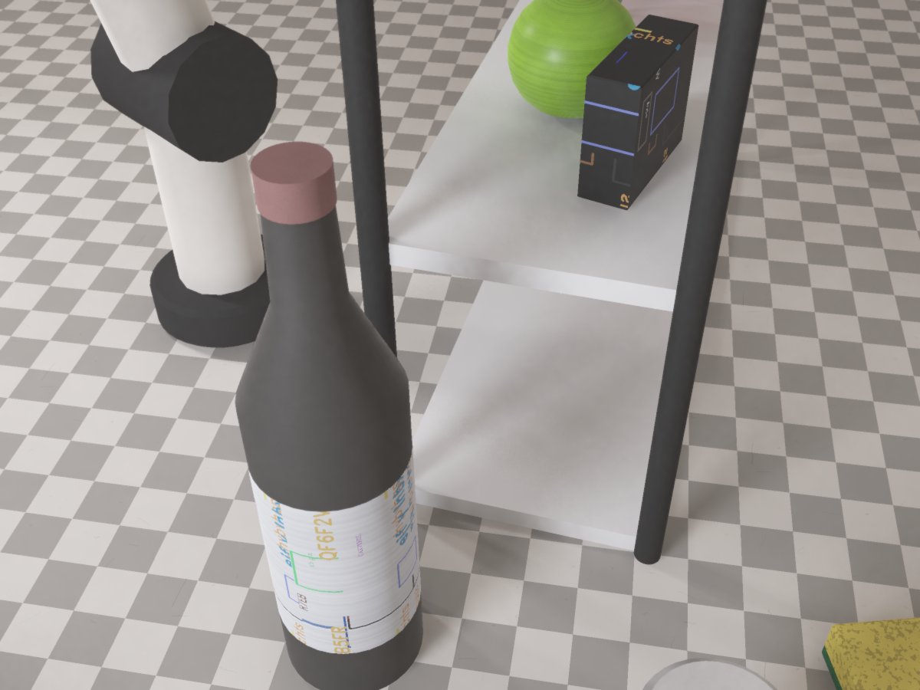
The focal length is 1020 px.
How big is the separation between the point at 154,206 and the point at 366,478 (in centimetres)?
54.6

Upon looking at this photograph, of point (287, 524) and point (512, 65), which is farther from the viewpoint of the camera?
point (512, 65)

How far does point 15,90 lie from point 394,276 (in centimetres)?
52.7

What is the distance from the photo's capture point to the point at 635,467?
64.4 cm

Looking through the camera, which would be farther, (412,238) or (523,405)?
(523,405)

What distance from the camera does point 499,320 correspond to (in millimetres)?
756

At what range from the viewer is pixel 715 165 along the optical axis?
42.7cm

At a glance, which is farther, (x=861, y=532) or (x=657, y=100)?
(x=861, y=532)

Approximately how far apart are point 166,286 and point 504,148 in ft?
1.00

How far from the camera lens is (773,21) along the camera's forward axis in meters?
1.18

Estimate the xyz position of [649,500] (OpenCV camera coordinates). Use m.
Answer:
(0.106, 0.086, 0.569)

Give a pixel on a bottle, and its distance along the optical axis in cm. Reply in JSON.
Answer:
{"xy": [328, 443], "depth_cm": 41.8}

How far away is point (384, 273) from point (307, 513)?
5.36 inches

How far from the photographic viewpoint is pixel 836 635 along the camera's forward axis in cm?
53.7

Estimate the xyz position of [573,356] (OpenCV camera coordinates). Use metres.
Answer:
(0.080, 0.008, 0.725)

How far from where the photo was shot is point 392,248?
1.688 ft

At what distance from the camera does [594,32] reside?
558 mm

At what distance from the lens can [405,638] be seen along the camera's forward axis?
0.53m
